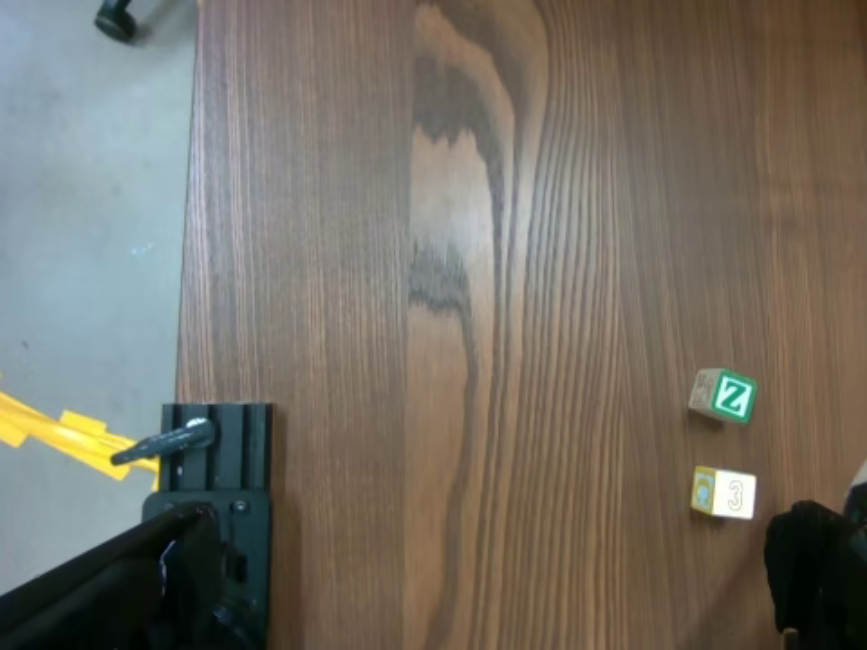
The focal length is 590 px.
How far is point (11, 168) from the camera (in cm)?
36.5
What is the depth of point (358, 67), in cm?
41.2
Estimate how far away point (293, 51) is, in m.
0.405
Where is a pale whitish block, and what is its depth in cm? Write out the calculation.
Pixel: (725, 488)
Endpoints: (692, 488), (754, 497)
Span in the image = √((754 − 692)² + (497 − 488)²) = 63 px
True span ≈ 4.1 cm
Depth = focal length × true span ÷ span in the image = 590 × 4.1 ÷ 63 = 38.4 cm
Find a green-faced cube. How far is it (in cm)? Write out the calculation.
Pixel: (725, 390)
Endpoints: (694, 385), (752, 404)
Span in the image = √((752 − 694)² + (404 − 385)²) = 61 px
True span ≈ 4.0 cm
Depth = focal length × true span ÷ span in the image = 590 × 4.0 ÷ 61 = 38.7 cm
